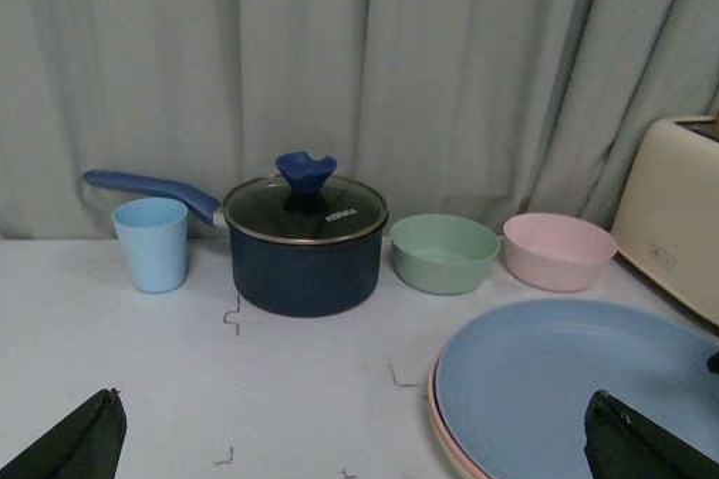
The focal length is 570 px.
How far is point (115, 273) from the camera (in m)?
0.638
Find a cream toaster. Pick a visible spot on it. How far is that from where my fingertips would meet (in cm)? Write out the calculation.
Where the fingertips would meet: pixel (340, 395), depth ~ 10.2 cm
Cream toaster: pixel (689, 219), depth ~ 56.2 cm
Forward = object depth - fingertip depth = 56.2 - 10.2 = 46.0 cm
Right of the fingertips ~ 39.0 cm
Down from the fingertips ~ -7.7 cm
Straight-line distance = sqrt(forward**2 + right**2 + down**2) = sqrt(46.0**2 + 39.0**2 + (-7.7)**2) = 60.8 cm
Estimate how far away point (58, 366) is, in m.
0.505
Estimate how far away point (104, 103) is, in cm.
58.8
